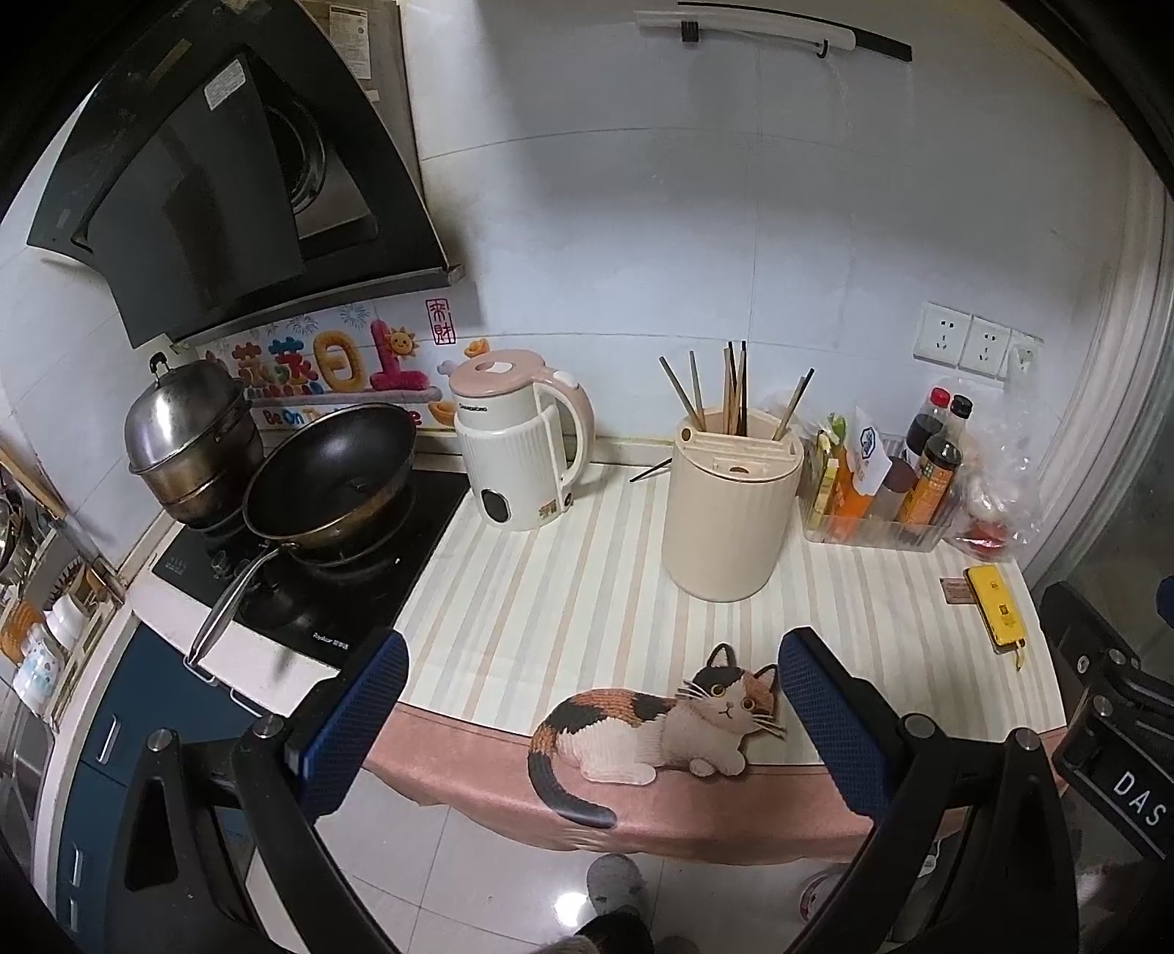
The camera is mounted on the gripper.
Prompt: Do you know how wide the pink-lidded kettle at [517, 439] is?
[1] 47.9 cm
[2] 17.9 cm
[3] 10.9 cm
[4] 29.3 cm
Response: 2

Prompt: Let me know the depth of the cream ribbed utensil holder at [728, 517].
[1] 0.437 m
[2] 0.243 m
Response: 1

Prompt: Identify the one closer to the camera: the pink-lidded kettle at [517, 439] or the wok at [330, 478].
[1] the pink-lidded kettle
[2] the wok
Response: 1

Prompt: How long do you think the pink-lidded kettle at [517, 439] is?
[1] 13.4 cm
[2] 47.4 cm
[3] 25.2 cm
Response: 3

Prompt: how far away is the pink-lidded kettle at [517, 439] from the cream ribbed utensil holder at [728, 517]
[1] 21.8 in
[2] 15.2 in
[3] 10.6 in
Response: 3

